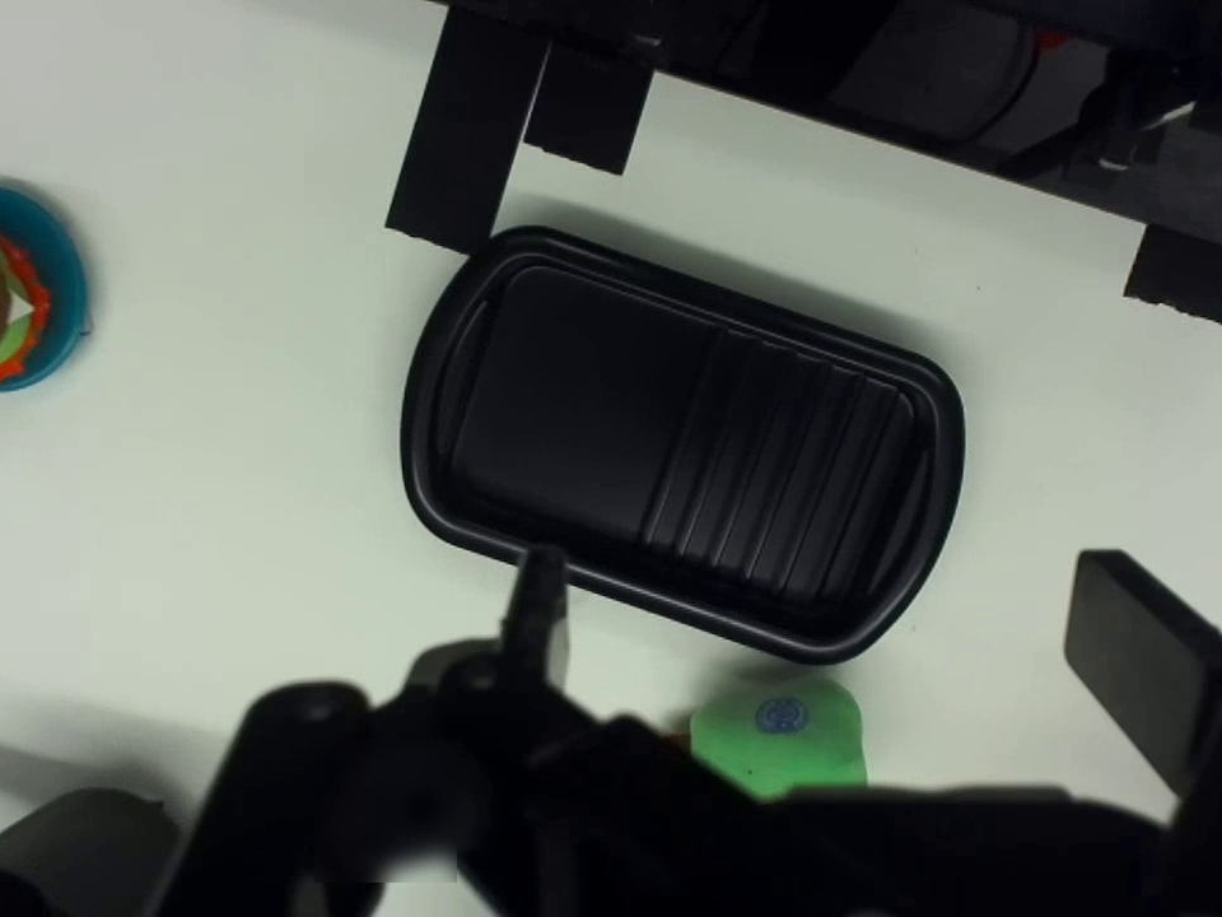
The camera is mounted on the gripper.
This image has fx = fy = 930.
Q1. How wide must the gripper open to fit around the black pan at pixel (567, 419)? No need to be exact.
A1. I'd say 16 cm.

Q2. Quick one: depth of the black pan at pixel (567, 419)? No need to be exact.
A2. Depth: 46 cm.

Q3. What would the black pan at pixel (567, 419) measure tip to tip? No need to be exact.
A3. About 26 cm, I think.

